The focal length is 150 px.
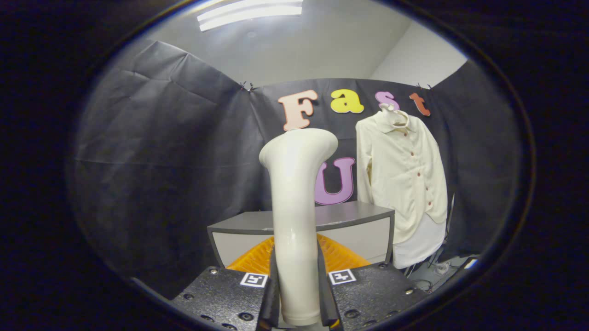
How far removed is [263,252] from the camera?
10.1 centimetres

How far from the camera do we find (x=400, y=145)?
0.50 meters

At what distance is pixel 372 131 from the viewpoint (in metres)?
0.53

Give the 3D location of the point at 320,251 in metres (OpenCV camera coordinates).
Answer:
(0.018, 0.071, 0.100)

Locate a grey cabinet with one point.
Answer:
[359,221]

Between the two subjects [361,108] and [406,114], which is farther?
[361,108]

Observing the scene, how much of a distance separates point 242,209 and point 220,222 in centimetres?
20.7

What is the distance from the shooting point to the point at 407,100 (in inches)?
33.97

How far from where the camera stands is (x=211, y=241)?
337 millimetres

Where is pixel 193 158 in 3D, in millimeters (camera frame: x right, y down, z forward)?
(-402, -56, 483)

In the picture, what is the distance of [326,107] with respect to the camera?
0.89m

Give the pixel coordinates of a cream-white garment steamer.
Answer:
(296, 197)

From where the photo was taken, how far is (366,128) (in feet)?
1.78

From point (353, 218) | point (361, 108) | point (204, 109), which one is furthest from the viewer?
point (361, 108)

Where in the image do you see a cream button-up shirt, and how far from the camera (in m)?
[405,174], 0.469 m

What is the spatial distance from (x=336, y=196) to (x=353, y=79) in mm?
1026

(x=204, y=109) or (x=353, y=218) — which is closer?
(x=353, y=218)

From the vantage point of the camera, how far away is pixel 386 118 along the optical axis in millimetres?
519

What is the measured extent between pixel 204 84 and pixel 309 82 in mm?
747

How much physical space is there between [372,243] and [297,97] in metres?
1.00
